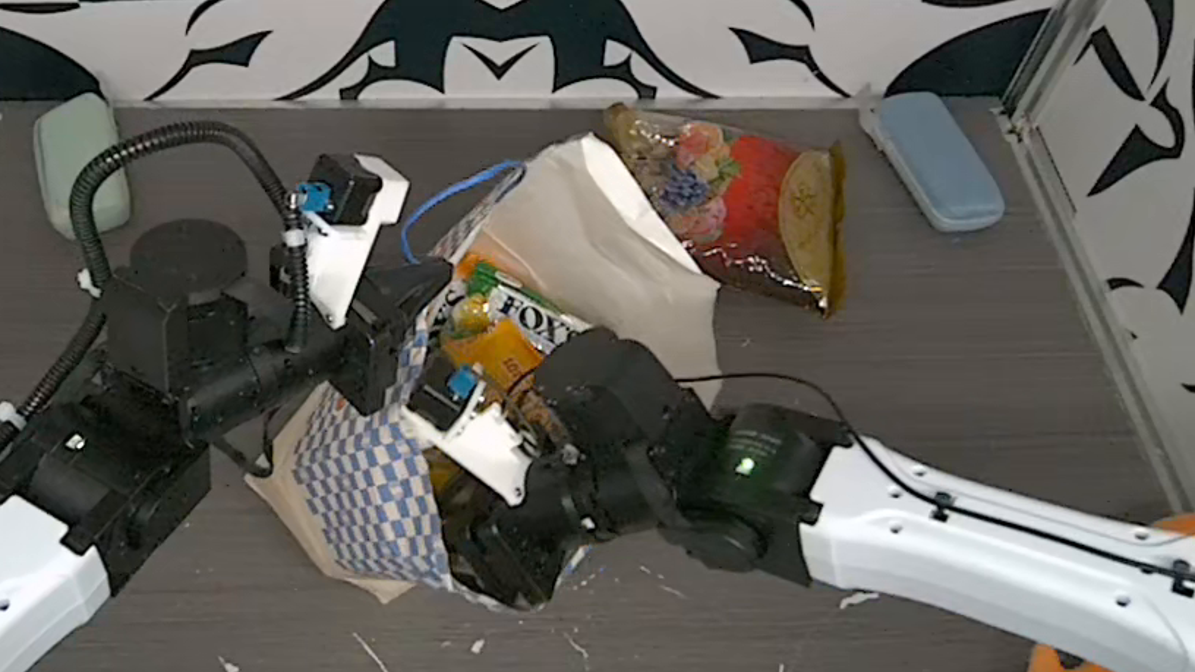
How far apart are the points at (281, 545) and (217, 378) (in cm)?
30.4
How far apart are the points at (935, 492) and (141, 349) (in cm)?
38.1
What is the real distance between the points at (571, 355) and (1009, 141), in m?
0.859
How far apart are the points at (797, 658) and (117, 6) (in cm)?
90.5
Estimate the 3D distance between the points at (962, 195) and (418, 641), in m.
0.701
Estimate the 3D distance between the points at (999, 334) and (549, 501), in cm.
66.0
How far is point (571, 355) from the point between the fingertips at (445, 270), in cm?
12.4
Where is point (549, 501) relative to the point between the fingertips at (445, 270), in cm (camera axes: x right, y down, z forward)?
6.2, 13.4, -5.1
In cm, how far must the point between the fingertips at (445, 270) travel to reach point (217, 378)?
17.7
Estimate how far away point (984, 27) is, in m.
1.197
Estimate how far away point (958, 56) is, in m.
1.227
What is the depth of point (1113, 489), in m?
0.976
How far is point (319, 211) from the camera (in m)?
0.590
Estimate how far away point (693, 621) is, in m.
0.875
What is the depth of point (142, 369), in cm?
53.6
